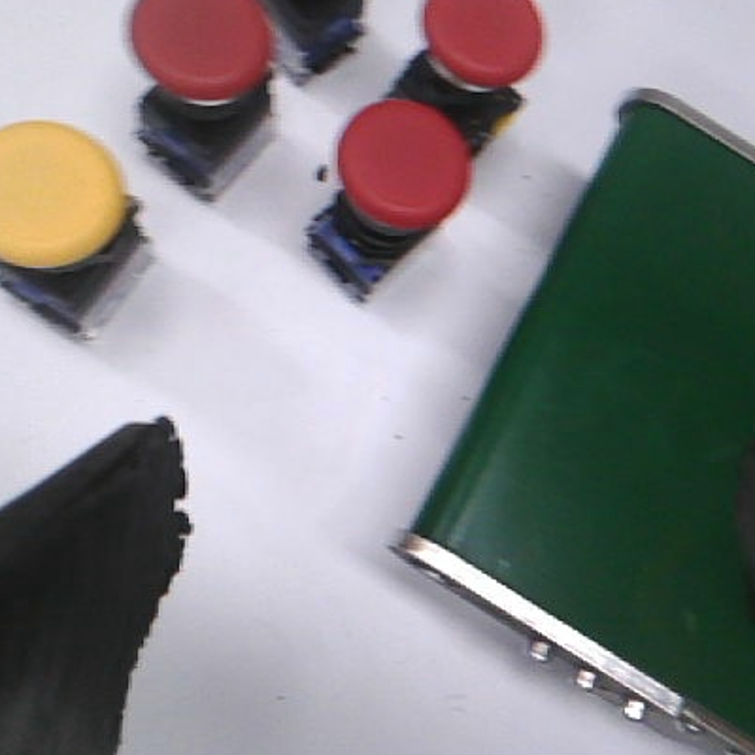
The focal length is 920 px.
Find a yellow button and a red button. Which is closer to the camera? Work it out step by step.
Yellow button: pixel (40, 187), depth ≈ 22.8 cm
Red button: pixel (199, 33), depth ≈ 25.2 cm
Depths: 22.8 < 25.2
Answer: yellow button
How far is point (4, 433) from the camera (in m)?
0.28
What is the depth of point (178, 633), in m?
0.28
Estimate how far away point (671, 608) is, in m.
0.24
